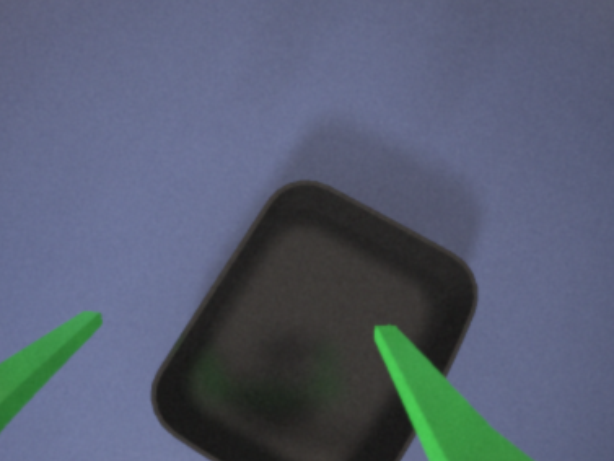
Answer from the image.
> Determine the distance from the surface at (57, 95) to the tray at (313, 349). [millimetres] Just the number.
284
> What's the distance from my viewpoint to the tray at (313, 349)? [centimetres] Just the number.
20.9
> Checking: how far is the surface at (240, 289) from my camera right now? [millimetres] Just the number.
217
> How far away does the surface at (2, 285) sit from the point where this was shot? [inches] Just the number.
8.2
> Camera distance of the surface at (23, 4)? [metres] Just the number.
0.299
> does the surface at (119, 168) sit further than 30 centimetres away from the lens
No.
